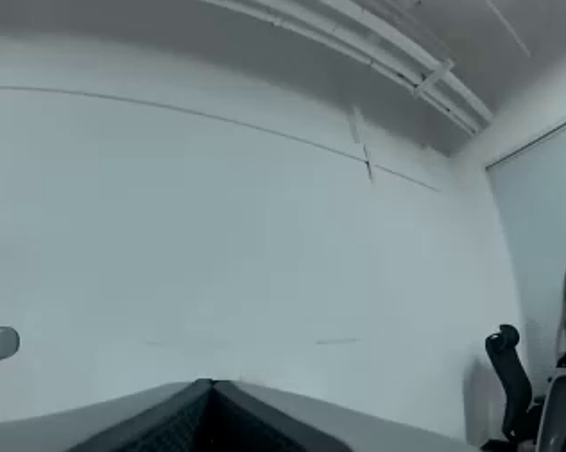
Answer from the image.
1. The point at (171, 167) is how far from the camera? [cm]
106.6 centimeters
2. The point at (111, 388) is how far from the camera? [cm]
67.1 centimeters
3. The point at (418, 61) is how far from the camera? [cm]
168.1 centimeters
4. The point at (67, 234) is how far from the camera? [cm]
76.3 centimeters
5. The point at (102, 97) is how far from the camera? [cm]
101.6 centimeters
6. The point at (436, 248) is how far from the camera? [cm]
184.3 centimeters
